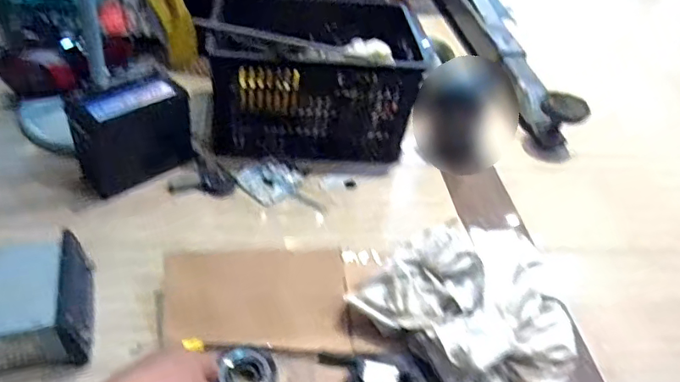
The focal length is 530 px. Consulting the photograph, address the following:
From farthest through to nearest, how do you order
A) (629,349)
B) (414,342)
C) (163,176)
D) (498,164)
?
1. (498,164)
2. (163,176)
3. (629,349)
4. (414,342)

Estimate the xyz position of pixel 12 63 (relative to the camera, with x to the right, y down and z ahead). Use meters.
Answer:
(-0.837, -0.327, 1.300)

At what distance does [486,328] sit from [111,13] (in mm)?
1293

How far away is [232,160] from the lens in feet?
4.25

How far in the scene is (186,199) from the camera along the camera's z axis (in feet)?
3.85

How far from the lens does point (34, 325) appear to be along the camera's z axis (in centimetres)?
79.6

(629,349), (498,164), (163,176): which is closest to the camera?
(629,349)

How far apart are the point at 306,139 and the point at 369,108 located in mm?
174

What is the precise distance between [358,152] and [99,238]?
640 millimetres

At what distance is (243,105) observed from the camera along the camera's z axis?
1.24 meters

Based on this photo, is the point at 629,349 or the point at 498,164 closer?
the point at 629,349

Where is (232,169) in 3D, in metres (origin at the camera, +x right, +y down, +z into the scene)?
(-0.260, -0.051, 1.259)

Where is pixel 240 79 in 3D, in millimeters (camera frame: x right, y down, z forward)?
(-230, -258, 1211)

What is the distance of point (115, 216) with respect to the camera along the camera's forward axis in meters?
1.09

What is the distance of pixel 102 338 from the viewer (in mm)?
900

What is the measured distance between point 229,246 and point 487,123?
32.40 inches

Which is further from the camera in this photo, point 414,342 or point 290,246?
point 290,246

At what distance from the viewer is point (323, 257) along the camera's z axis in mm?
985

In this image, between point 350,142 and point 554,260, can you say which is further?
point 350,142

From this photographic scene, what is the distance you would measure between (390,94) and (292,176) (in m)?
0.30

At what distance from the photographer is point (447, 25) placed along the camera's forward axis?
204.5cm

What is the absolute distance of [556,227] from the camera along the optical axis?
147.9 cm

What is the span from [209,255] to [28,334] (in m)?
0.32
